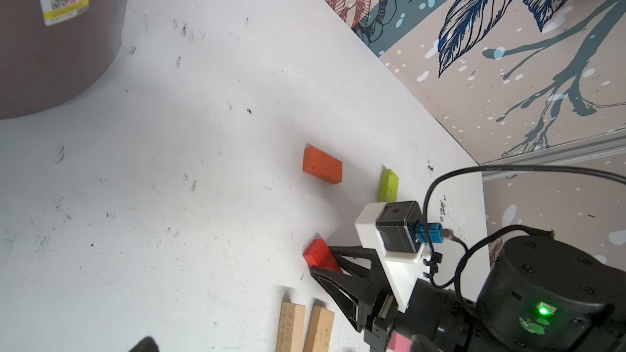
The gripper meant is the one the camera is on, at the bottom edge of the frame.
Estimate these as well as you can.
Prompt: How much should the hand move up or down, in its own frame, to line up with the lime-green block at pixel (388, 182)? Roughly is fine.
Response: The gripper should go 8 cm down.

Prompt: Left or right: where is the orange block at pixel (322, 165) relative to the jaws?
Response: I'm going with right.

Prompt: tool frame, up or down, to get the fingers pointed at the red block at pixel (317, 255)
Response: Shift down.

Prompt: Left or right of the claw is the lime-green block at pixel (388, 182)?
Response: Looks like right.

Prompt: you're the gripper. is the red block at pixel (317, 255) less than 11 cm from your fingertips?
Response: No

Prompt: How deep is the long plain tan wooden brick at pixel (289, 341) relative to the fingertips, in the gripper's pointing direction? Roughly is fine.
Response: Looks like 11 cm.

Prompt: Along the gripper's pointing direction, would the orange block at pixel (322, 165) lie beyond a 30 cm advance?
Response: No

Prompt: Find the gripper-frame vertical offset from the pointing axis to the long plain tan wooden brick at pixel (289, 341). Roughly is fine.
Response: Shift 15 cm down.

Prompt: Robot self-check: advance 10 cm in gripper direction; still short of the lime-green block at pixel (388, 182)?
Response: Yes

